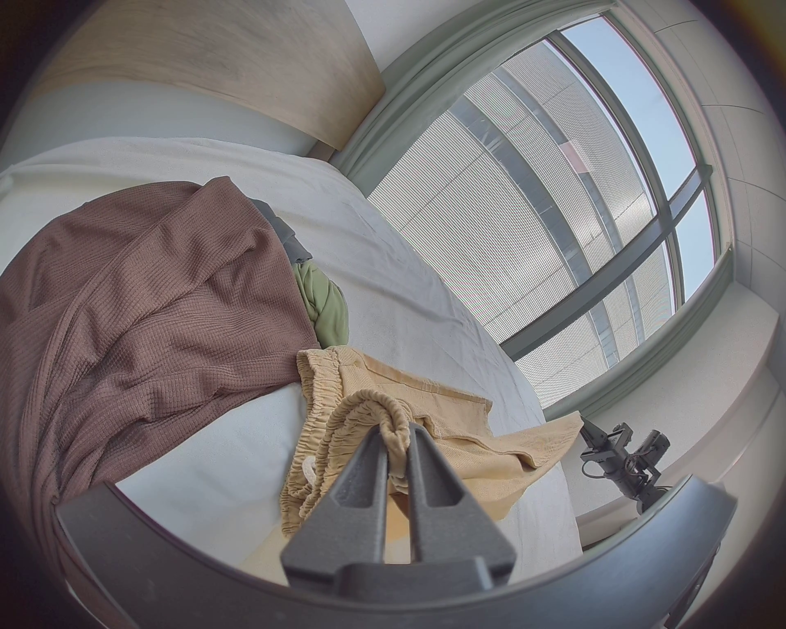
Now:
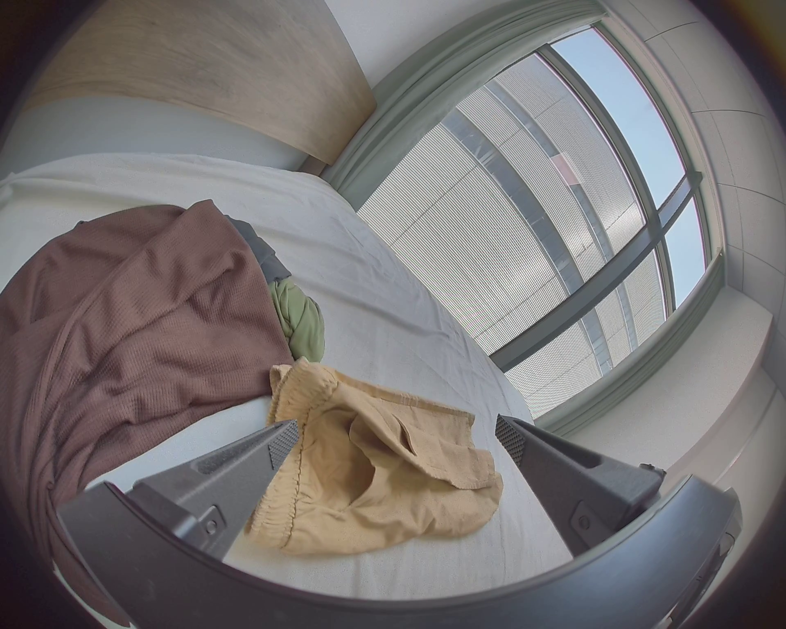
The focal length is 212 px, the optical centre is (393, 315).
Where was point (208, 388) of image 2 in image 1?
[234, 377]
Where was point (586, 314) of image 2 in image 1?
[595, 306]
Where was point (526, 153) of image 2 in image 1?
[538, 140]
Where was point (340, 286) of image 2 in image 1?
[358, 271]
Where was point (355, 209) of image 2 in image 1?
[365, 195]
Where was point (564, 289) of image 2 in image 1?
[572, 280]
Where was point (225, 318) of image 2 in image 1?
[247, 301]
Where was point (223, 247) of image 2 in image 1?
[243, 225]
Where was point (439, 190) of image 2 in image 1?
[451, 176]
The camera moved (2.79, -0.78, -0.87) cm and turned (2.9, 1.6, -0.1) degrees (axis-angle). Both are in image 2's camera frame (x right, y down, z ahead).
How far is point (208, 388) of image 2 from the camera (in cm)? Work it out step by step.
In image 1: (234, 377)
Lens distortion: too large to triangulate
Depth by eye ≈ 12.2 cm
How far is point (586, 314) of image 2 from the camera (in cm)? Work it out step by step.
In image 1: (595, 306)
Lens distortion: too large to triangulate
Depth by eye ≈ 112.7 cm
